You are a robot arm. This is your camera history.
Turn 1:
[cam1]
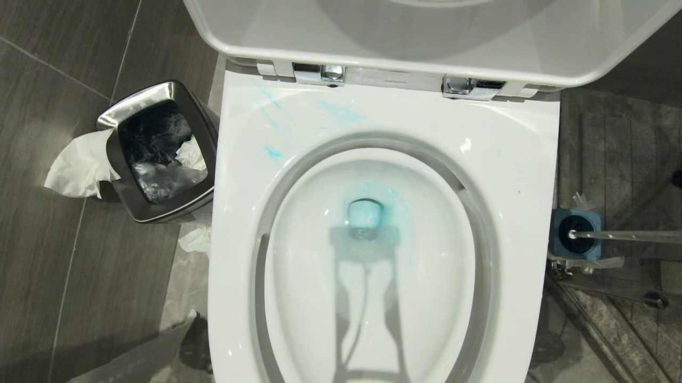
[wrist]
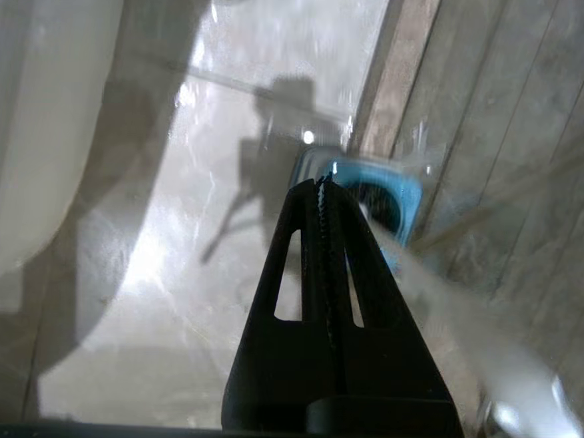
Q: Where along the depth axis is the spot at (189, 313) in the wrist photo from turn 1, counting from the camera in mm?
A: About 613mm from the camera.
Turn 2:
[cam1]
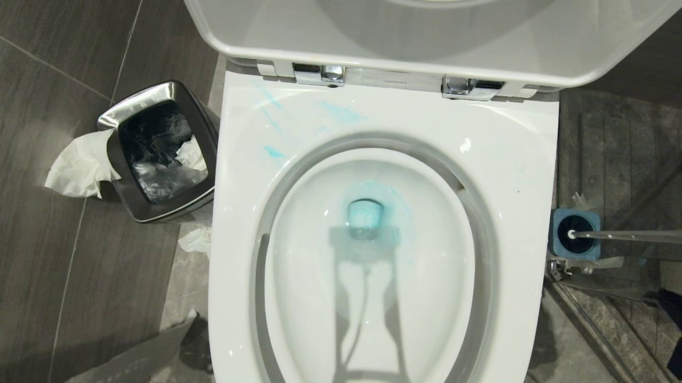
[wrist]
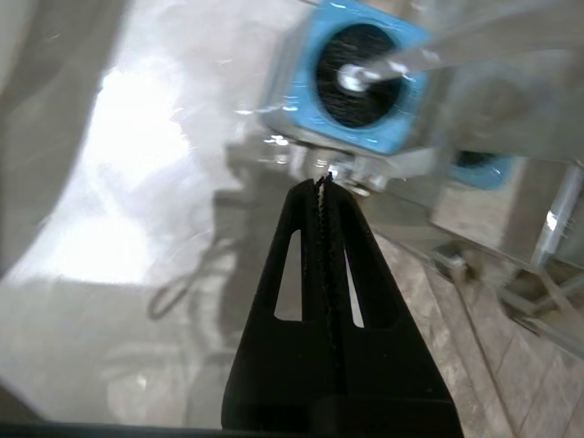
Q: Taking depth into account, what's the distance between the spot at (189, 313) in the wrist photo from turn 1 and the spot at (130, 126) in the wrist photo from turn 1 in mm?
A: That's roughly 272mm.
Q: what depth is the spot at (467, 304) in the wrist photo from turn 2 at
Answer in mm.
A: 588mm.
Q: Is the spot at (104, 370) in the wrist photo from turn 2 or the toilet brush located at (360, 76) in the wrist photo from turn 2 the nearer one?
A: Going with the toilet brush located at (360, 76) in the wrist photo from turn 2.
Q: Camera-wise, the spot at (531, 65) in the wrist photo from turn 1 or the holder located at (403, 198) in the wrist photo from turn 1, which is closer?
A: That's the holder located at (403, 198) in the wrist photo from turn 1.
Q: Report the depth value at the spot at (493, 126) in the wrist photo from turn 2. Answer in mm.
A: The camera is 262mm from the spot at (493, 126) in the wrist photo from turn 2.
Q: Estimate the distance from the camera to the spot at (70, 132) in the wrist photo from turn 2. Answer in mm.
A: About 457mm from the camera.
